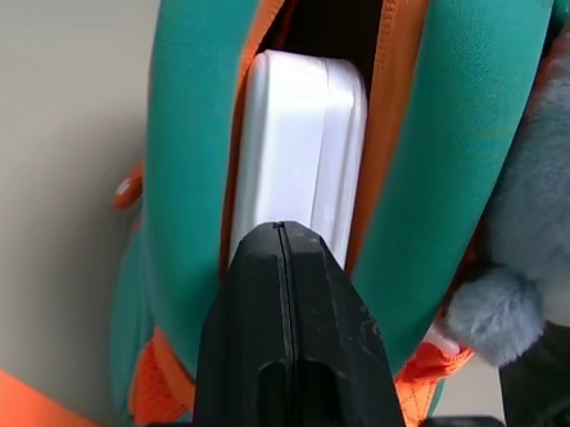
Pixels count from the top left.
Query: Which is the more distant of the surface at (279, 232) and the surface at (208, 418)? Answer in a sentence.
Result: Between the surface at (279, 232) and the surface at (208, 418), the one lying at greater depth is the surface at (279, 232).
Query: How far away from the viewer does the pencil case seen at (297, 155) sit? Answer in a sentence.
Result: In this image, the depth of the pencil case seen at (297, 155) is roughly 4.5 inches.
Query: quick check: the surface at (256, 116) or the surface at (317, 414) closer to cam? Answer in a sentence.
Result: Depth-wise, of the surface at (256, 116) and the surface at (317, 414), the nearer is the surface at (317, 414).
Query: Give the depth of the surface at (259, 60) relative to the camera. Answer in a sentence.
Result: The surface at (259, 60) lies at roughly 4.6 inches from the camera.
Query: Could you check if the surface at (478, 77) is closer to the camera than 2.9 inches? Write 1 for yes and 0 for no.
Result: 0
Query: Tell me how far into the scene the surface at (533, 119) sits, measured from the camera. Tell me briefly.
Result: The depth of the surface at (533, 119) is 4.4 inches.
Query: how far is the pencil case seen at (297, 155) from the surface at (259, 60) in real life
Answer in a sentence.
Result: The distance from the surface at (259, 60) to the pencil case seen at (297, 155) is 0.9 inches.
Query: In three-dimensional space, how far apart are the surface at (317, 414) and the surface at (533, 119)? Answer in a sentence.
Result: Measured in 3D, the distance from the surface at (317, 414) to the surface at (533, 119) is 3.2 inches.
